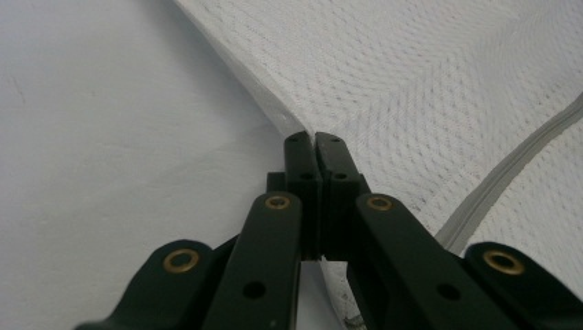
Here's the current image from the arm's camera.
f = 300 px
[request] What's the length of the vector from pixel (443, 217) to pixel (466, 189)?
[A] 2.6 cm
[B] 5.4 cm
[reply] A
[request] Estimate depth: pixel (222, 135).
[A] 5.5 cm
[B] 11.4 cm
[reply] B
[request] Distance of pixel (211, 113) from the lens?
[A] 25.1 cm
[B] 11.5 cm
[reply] B
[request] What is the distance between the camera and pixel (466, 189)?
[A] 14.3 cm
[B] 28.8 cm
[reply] A
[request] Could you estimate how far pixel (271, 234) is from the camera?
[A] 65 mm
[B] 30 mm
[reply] A
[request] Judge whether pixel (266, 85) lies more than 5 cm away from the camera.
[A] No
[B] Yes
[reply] B
